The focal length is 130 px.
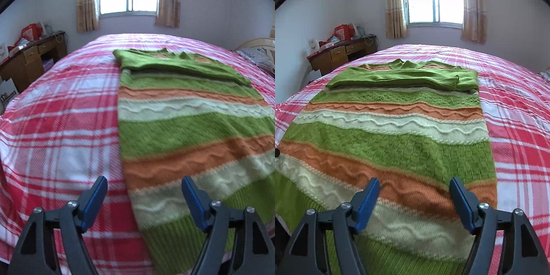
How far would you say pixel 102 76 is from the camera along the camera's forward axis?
23.9 centimetres

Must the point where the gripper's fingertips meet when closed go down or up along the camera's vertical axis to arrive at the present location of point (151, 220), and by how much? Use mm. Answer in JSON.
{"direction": "down", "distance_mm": 35}

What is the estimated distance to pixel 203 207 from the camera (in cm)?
6.6

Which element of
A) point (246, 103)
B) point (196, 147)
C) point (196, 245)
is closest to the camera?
point (196, 245)

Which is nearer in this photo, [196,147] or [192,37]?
[196,147]

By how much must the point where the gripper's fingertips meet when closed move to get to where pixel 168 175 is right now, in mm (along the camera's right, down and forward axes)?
(24, -5, -8)

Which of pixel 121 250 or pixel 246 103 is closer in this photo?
pixel 121 250

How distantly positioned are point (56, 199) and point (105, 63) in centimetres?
31.6

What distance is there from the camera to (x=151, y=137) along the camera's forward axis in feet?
0.467

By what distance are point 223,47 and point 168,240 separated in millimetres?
2628

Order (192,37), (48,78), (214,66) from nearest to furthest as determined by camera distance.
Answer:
1. (48,78)
2. (214,66)
3. (192,37)

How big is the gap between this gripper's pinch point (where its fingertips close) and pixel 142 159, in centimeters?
1.9

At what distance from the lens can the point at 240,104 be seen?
0.629 feet

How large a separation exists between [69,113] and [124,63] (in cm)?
15.4

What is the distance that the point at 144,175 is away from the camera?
0.398 ft

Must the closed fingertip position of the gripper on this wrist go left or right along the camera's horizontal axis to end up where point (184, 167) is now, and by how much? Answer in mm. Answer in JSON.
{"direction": "right", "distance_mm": 42}

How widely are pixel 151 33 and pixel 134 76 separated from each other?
2.033 m

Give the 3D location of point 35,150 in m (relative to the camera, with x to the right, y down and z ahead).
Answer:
(-0.146, 0.015, 0.140)

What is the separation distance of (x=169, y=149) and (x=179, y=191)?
45 millimetres

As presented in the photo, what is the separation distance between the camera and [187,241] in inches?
3.38

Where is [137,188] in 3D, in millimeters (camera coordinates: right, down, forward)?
(0, 48, 116)

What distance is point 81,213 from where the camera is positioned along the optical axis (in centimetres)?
6.6

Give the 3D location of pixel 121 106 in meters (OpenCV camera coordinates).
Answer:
(-0.021, -0.042, 0.171)

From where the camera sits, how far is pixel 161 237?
0.091 meters

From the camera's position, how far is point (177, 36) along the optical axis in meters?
1.531

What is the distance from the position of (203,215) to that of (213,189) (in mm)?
61

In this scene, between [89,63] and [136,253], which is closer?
[136,253]
